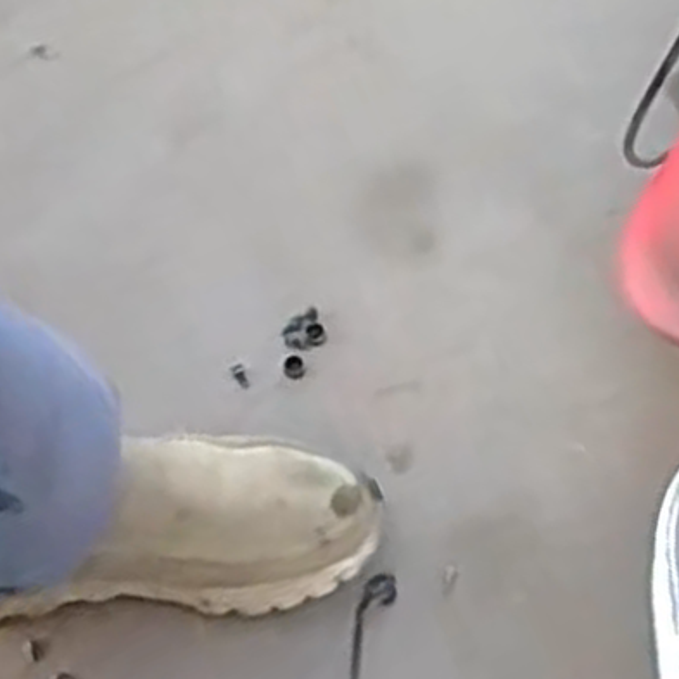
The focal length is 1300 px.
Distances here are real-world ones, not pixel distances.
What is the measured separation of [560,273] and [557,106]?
0.486ft

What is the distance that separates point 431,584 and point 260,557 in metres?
0.12

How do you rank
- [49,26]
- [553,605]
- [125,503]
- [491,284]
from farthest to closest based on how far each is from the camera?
[49,26] > [491,284] > [553,605] > [125,503]

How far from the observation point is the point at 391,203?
909 millimetres

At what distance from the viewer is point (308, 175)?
920 millimetres

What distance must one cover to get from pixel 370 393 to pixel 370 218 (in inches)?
5.15

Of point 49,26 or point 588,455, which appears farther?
point 49,26

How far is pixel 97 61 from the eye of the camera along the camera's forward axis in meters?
0.96

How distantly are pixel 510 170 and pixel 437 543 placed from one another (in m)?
0.27

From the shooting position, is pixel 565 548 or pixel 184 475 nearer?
pixel 184 475

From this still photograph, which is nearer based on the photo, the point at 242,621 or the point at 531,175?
the point at 242,621

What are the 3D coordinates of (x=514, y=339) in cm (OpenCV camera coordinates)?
(11.5, 0.0, 85.9)

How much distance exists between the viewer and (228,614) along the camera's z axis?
30.62 inches

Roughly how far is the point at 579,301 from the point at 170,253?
283mm

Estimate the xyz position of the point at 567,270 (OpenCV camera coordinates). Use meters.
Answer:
(0.154, -0.047, 0.872)

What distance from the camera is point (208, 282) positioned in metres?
0.89

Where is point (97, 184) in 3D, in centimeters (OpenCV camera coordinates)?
(-17.3, -11.1, 92.5)

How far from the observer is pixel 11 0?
0.98m

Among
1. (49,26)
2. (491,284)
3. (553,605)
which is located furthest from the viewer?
(49,26)

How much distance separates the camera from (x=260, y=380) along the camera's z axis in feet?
2.83

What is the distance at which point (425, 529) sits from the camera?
2.677 feet

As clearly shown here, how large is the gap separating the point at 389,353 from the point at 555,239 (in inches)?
5.52

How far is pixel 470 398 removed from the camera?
2.777ft
